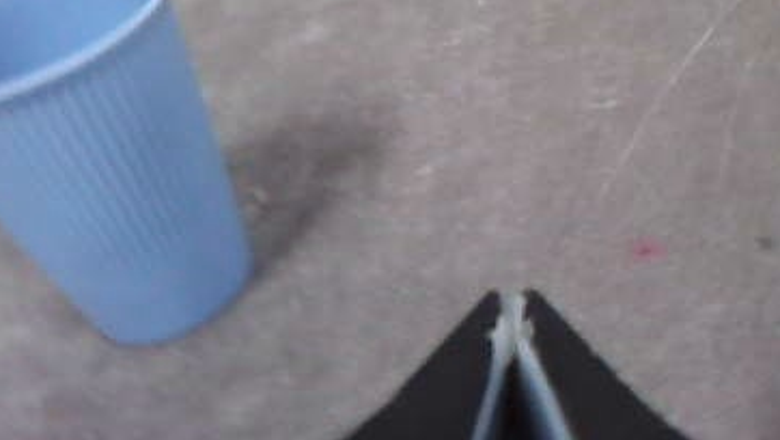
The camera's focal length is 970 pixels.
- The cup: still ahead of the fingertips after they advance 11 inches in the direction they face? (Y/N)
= N.
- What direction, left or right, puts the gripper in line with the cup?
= left
